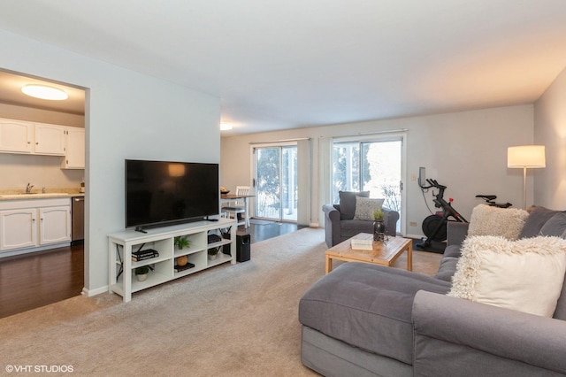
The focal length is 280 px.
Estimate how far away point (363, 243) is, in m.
2.971
